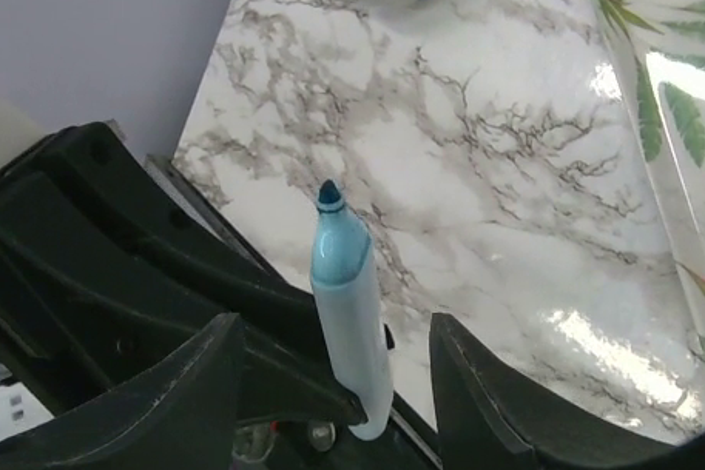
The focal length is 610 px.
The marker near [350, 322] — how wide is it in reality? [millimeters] Approx. 17 mm.
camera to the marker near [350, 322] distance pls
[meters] Approx. 0.16 m.
